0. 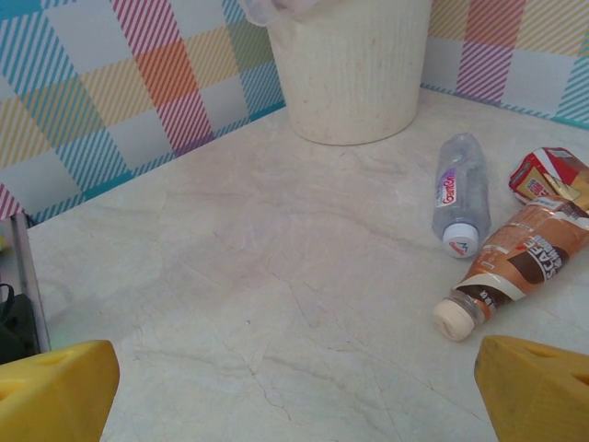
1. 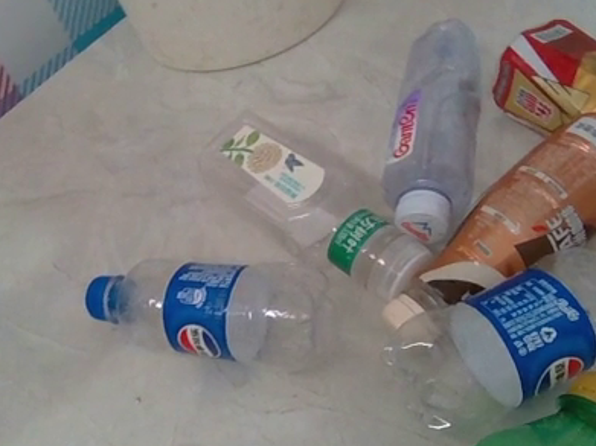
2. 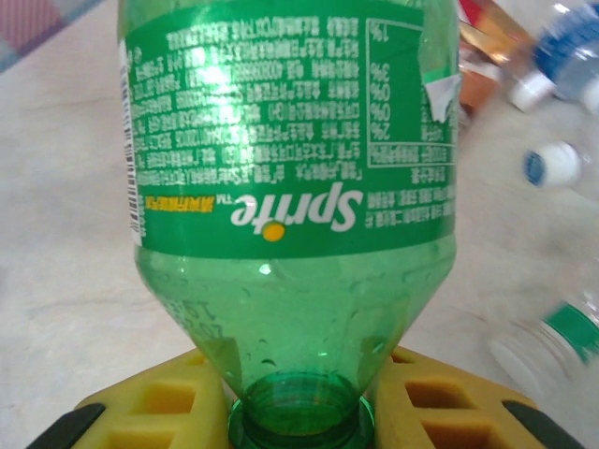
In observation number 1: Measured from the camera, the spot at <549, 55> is 0.394 m away.
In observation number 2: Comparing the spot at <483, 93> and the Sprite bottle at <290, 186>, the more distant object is the spot at <483, 93>.
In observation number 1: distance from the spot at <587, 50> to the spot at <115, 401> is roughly 0.364 m
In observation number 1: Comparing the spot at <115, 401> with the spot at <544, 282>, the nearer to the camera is the spot at <544, 282>.
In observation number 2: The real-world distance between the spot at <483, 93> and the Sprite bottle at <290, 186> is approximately 0.294 m.
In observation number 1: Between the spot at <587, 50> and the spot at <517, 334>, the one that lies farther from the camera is the spot at <587, 50>.
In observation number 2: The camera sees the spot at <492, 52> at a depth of 0.305 m.
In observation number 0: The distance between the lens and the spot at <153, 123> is 0.644 m.
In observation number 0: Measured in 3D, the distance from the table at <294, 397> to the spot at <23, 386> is 0.260 m.
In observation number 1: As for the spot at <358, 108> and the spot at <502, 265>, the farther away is the spot at <358, 108>.
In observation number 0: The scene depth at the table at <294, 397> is 0.296 m.
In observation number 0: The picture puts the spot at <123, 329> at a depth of 0.376 m.
